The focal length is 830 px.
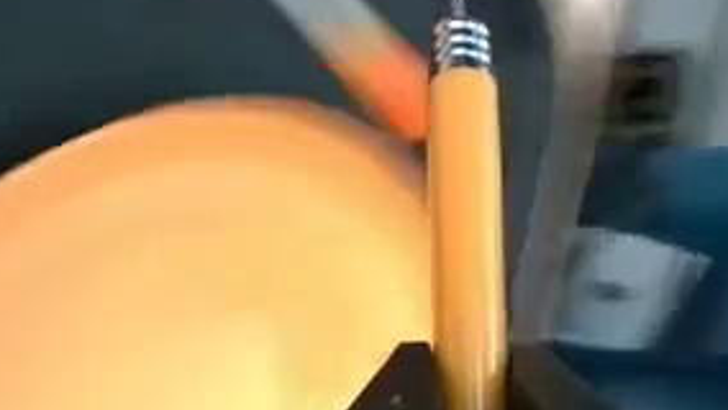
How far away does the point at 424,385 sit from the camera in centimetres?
8.9

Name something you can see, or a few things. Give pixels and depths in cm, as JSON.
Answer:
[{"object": "spoon", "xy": [455, 162], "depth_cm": 10.1}]

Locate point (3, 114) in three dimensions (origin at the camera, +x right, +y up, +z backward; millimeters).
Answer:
(-106, 27, -251)

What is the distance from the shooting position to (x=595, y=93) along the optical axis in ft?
1.408

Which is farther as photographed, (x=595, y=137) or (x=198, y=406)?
(x=595, y=137)

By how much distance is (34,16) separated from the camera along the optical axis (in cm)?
25.5

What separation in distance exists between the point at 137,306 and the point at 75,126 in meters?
0.062

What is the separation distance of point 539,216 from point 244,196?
0.534 feet

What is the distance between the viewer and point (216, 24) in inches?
11.62

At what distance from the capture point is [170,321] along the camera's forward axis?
289 mm

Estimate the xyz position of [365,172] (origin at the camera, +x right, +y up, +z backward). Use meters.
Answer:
(0.001, 0.012, -0.317)

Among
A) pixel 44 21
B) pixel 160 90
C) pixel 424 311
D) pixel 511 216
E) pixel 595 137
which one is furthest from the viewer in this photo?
pixel 595 137

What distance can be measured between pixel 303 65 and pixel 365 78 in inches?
1.21

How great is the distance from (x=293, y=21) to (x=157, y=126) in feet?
0.265

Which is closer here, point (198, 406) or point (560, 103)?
point (198, 406)

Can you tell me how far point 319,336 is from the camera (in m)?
0.332

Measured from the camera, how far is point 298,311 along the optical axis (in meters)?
0.324

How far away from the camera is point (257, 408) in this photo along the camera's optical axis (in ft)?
1.038
